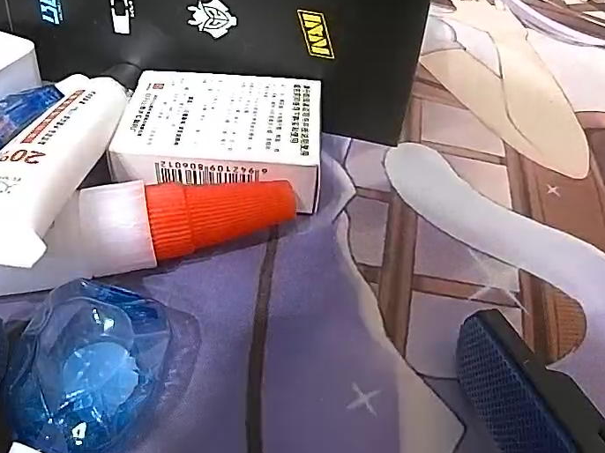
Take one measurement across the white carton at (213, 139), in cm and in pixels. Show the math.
Actual size ≈ 5.5 cm
Edges: (115, 132), (320, 147)
Apparent size = √((320 − 115)² + (147 − 132)²) = 206 px
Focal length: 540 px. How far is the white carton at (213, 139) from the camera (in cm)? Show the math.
Distance = focal length × actual size / apparent size = 540 × 5.5 / 206 = 14.4 cm
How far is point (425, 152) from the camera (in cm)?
17.0
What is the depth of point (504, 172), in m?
0.163
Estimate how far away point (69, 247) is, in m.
0.119
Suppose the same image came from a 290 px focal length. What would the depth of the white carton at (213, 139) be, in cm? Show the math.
Distance = focal length × actual size / apparent size = 290 × 5.5 / 206 = 7.7 cm
